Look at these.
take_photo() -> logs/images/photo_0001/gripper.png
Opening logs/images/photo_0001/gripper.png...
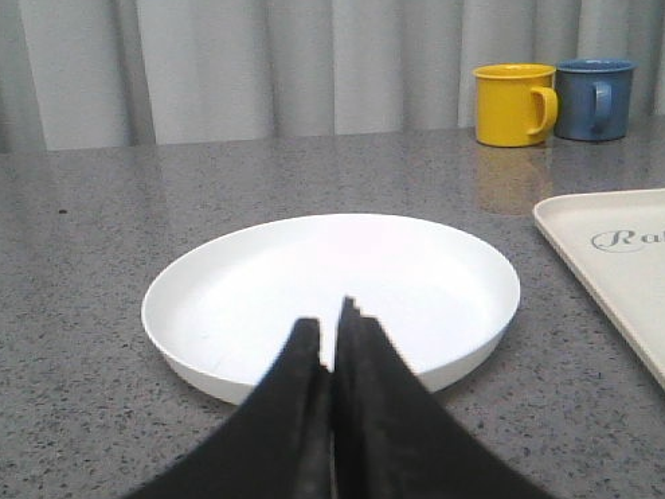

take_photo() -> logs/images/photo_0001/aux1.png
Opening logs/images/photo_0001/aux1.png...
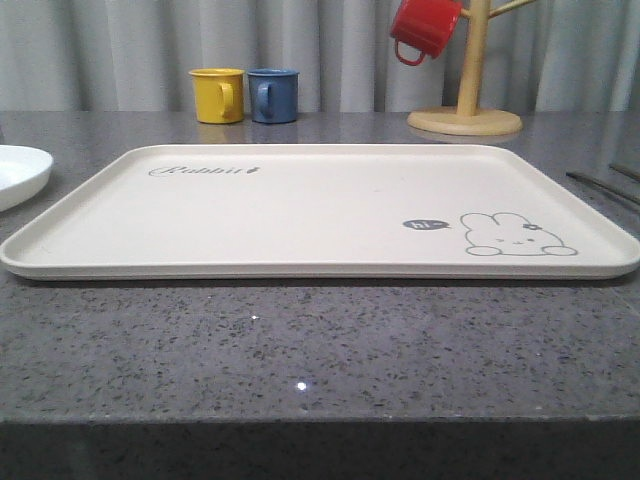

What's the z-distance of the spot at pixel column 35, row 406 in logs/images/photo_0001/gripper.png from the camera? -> 28.6cm
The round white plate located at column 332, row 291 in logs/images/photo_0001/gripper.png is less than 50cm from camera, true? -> yes
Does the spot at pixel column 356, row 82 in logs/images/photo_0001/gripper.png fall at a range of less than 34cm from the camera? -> no
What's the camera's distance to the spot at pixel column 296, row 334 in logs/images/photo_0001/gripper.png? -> 11.5cm
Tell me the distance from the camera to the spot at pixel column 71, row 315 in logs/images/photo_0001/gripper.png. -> 36.2cm
